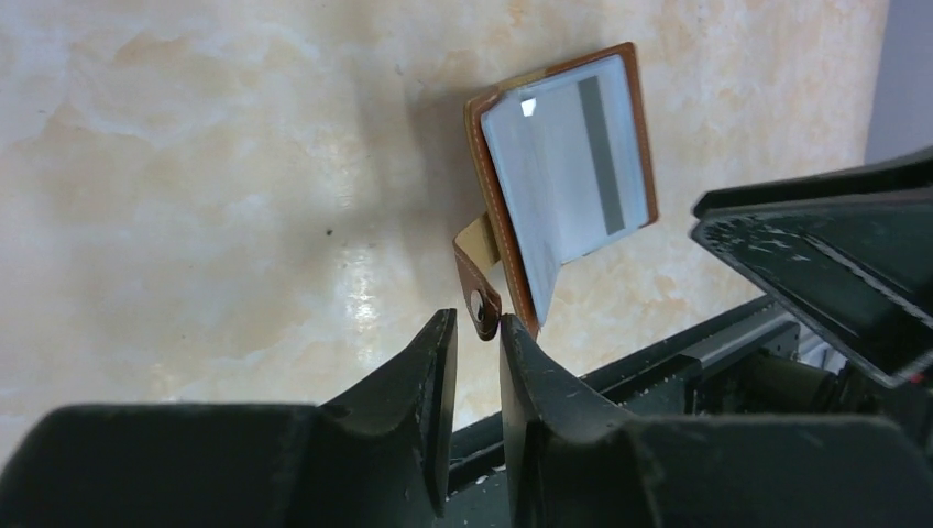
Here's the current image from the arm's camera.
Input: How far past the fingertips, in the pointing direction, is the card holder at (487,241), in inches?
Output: 2.1
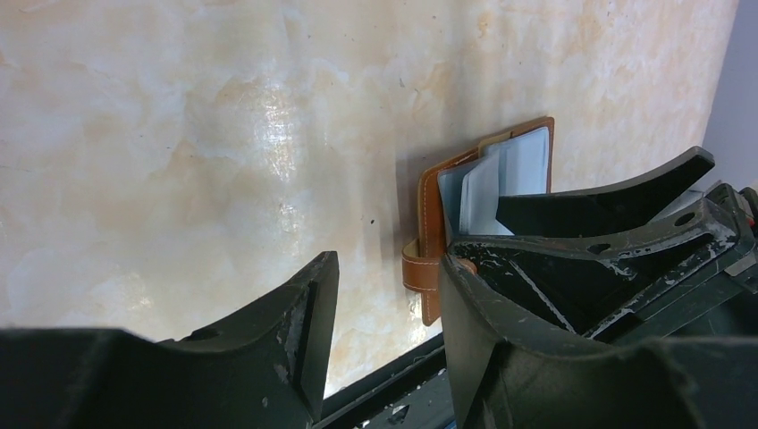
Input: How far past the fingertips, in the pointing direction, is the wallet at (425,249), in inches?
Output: 1.9
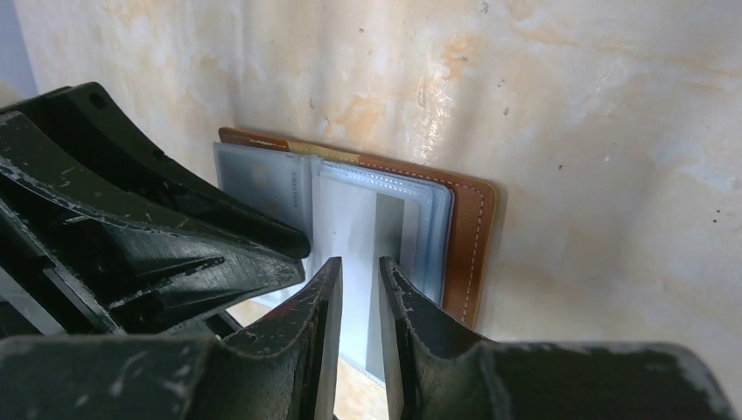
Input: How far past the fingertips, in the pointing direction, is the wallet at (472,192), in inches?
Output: 0.3
